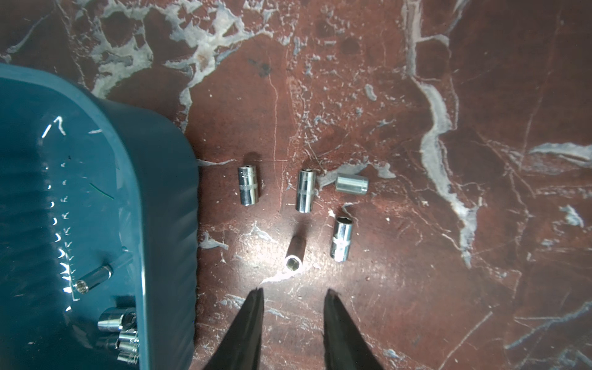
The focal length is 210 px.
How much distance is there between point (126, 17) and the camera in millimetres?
143

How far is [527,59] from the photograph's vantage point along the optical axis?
110 millimetres

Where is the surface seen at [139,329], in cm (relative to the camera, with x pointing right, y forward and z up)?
(-7.6, 10.5, -6.9)

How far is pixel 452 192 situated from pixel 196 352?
24.7 centimetres

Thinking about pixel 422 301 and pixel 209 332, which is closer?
pixel 422 301

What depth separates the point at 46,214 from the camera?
0.181 meters

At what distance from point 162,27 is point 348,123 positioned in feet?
0.456

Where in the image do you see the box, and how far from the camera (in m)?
(166,198), 0.111 m

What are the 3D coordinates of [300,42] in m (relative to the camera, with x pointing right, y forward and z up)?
(0.005, 0.128, 0.080)

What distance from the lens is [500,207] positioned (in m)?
0.126

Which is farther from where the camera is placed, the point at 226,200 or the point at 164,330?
the point at 226,200

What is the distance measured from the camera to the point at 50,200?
181 mm

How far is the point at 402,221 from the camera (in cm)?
13.9

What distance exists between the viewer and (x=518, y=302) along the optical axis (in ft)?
0.446

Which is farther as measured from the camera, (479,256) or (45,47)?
(45,47)

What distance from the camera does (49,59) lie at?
6.30 inches

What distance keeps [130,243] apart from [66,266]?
0.259 feet

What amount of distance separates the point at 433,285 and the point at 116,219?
25.3 cm
